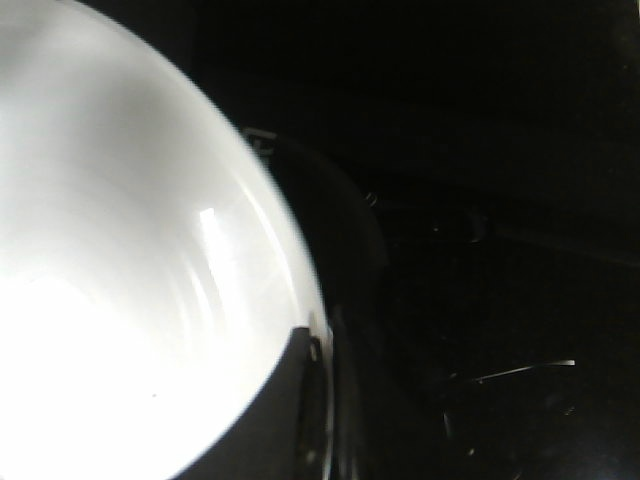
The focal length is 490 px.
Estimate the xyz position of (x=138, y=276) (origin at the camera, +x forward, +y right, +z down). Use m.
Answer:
(0.157, -0.057, 0.015)

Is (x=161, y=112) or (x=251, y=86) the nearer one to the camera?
(x=161, y=112)

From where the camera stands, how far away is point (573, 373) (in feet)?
0.542

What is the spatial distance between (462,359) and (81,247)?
13.3cm

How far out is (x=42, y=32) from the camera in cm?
14.5

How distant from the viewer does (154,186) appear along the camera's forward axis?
153 mm

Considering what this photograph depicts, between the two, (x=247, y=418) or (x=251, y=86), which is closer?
(x=247, y=418)

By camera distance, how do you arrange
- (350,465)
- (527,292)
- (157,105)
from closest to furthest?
(350,465) → (157,105) → (527,292)

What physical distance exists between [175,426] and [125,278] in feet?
0.166

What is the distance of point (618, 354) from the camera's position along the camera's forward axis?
16.2cm

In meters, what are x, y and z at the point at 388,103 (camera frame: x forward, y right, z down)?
(0.176, 0.026, -0.045)

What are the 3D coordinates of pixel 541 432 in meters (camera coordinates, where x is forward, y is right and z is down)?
(0.167, 0.076, 0.069)

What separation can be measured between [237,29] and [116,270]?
10.0cm

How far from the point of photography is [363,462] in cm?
6.3

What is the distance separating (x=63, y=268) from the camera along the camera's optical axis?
0.524ft

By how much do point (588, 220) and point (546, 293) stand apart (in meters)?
0.028

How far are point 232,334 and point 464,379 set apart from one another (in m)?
0.082

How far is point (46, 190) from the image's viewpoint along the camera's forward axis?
158 mm

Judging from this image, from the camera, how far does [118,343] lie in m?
0.160

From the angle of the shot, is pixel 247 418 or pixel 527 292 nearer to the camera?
pixel 247 418

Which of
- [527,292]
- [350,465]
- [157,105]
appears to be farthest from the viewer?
[527,292]

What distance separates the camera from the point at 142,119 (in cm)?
14.9

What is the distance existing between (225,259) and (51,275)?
5.9 cm
